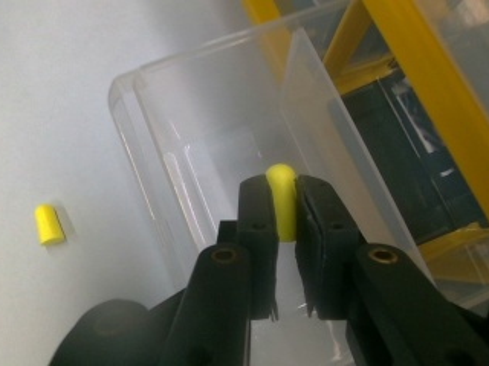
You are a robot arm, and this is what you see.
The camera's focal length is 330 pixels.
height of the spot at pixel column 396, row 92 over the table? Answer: 2.0 centimetres
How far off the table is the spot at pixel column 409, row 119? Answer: 1.8 centimetres
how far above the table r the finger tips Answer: 10.1 centimetres
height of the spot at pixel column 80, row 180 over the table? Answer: 0.0 centimetres
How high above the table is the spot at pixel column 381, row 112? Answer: 1.6 centimetres
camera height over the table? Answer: 21.1 centimetres
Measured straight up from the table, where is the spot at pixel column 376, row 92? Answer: 1.9 centimetres
